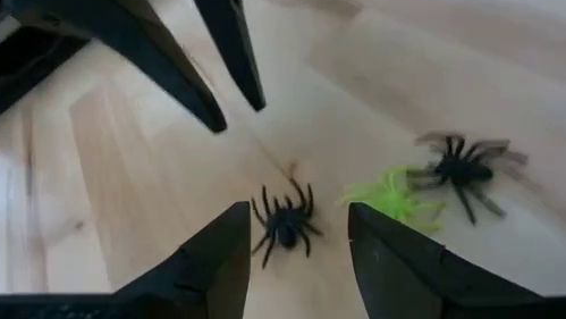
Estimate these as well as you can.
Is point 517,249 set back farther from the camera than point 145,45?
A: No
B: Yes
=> A
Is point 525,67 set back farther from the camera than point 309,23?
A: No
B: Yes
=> A
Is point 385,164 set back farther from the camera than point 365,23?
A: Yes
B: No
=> B
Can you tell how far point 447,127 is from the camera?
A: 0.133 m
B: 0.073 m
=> A
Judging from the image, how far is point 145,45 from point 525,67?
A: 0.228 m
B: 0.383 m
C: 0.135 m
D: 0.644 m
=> C
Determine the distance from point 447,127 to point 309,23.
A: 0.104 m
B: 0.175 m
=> A
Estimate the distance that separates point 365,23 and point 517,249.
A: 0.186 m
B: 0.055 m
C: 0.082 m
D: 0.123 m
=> D
